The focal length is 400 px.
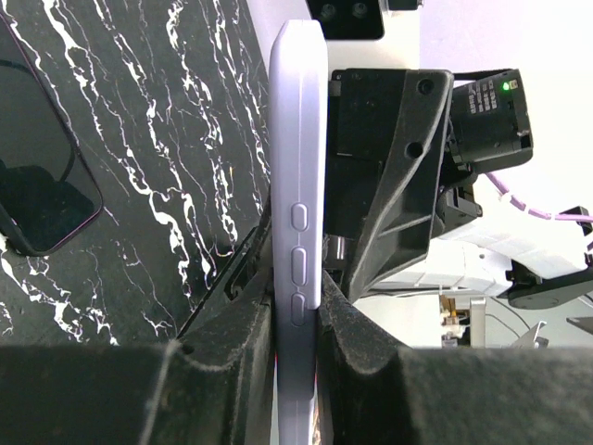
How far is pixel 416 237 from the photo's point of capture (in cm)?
22.2

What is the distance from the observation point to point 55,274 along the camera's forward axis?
0.280m

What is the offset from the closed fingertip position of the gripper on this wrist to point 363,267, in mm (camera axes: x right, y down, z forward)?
(30, 0, 25)

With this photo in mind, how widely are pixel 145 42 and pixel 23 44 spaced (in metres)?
0.136

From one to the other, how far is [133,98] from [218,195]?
0.160m

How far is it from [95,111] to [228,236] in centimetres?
22.8

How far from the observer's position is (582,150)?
2.162 ft

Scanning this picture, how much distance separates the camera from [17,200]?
0.249 meters

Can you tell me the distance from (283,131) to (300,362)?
61mm

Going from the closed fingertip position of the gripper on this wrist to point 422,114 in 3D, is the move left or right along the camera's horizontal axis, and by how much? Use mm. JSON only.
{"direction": "right", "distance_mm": 63}

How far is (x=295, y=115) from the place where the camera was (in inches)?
3.27

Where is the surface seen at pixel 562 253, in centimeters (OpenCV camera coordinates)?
(28.2, 3.3, 41.6)

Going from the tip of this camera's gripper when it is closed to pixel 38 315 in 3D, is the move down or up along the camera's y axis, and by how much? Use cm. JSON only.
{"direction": "down", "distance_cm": 4.3}

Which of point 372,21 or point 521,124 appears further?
point 521,124

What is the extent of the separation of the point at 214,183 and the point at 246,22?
0.960 feet

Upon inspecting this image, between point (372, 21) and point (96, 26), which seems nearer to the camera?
point (372, 21)

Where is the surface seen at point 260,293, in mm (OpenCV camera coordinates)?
(-10, 20, 111)

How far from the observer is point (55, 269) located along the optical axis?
281mm

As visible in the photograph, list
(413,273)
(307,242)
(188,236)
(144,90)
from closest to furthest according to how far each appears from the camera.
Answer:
(307,242), (144,90), (188,236), (413,273)

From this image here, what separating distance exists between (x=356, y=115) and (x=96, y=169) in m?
0.220

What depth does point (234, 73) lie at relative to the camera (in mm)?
569

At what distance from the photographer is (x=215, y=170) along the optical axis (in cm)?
49.8

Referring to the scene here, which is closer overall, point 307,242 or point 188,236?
point 307,242

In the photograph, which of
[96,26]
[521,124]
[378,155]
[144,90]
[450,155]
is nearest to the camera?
[378,155]

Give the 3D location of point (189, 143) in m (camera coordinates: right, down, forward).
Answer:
(-0.119, -0.089, 0.451)

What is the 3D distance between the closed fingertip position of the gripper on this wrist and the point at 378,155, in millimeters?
100

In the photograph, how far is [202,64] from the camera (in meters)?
0.489
